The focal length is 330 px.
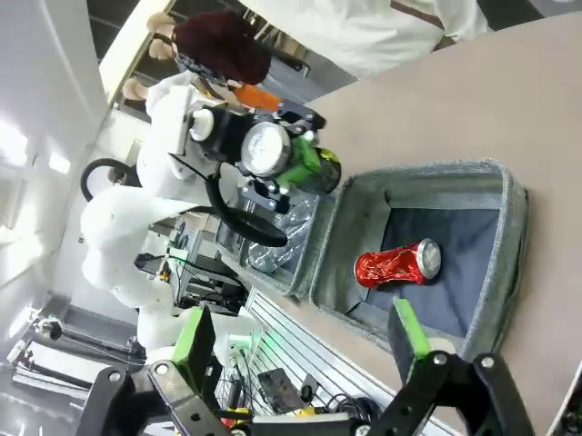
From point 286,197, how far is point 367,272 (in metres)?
0.173

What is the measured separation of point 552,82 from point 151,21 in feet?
7.434

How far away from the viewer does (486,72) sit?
42.5 cm

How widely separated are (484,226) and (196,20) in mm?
2125

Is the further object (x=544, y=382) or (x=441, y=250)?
(x=441, y=250)

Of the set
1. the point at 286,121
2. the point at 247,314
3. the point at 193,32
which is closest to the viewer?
the point at 286,121

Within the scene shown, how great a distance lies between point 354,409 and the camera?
1.957 ft

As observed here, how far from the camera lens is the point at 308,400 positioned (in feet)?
2.454

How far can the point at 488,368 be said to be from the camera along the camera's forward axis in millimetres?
85

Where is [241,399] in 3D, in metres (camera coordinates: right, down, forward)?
(-0.170, 0.585, 0.996)

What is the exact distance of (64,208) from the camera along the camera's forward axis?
4349 mm

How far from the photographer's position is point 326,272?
51.3 centimetres

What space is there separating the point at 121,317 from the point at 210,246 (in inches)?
148.61

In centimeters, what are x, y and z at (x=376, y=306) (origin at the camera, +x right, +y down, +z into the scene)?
(13.0, 12.4, 48.3)

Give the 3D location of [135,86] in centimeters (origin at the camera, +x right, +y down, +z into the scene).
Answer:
(-121.2, -107.7, 221.7)

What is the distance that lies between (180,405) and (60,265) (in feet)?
20.273

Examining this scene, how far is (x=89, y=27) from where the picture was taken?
259.3cm

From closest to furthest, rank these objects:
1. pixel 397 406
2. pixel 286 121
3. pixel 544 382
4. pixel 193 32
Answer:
pixel 397 406, pixel 544 382, pixel 286 121, pixel 193 32

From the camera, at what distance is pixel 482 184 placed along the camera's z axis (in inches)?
14.00

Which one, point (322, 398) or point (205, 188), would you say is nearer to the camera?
point (205, 188)

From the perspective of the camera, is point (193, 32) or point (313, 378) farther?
point (193, 32)

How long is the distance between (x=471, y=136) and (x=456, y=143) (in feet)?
0.088

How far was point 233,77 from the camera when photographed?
80.77 inches
